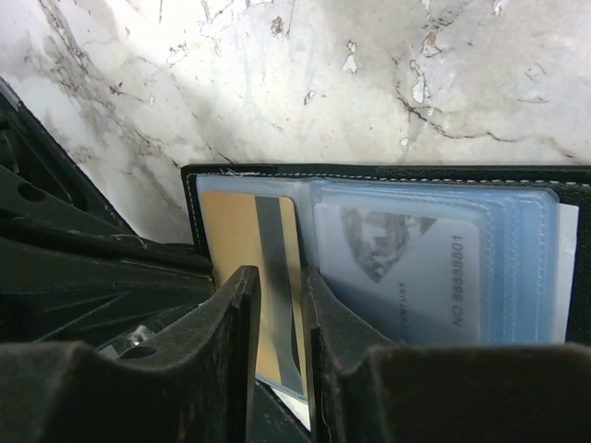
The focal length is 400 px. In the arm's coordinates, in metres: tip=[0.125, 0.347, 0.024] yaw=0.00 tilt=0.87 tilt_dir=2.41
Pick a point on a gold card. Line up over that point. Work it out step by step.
Gold card: pixel (248, 221)
Spot straight below the gripper: (286, 270)
Offset right in the image ~ -0.019 m
Offset up in the image ~ 0.016 m
Image right, in the arm's axes = (cos(yaw), sin(yaw)) = (cos(0.00), sin(0.00)) = (1.000, 0.000)
Image up, in the arm's axes = (-sin(yaw), cos(yaw)) = (0.000, 1.000)
Move = offset right * image right + offset up * image up = -0.019 * (1.000, 0.000) + 0.016 * (0.000, 1.000) = (-0.019, 0.016) m
New position = tip + move = (0.125, 0.347) + (-0.019, 0.016) = (0.106, 0.363) m
Distance to move = sqrt((-0.019)**2 + 0.016**2) = 0.025 m
Lined up before the move (within 0.02 m)? 0.025 >= 0.02, so no
